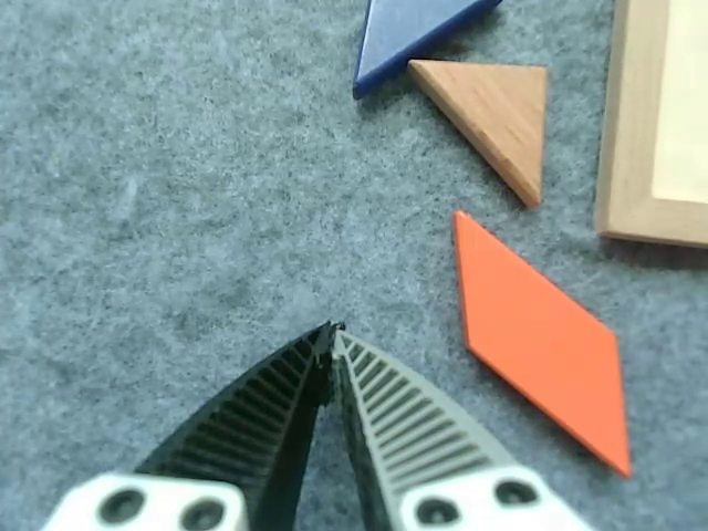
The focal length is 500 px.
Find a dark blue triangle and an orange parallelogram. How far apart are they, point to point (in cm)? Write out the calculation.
Dark blue triangle: pixel (412, 25), depth ≈ 12.5 cm
Orange parallelogram: pixel (540, 345), depth ≈ 12.0 cm
Gap in the image plane ≈ 8.5 cm
Depth gap = 12.5 − 12.0 = 0.5 cm
Straight-line distance = √(gap in the image plane² + depth gap²) = √(8.5² + 0.5²) = 8.5 cm
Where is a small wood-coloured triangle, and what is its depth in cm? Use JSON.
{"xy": [493, 110], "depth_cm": 12.4}
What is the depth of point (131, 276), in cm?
13.5
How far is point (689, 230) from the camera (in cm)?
12.0
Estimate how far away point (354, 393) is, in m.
0.10
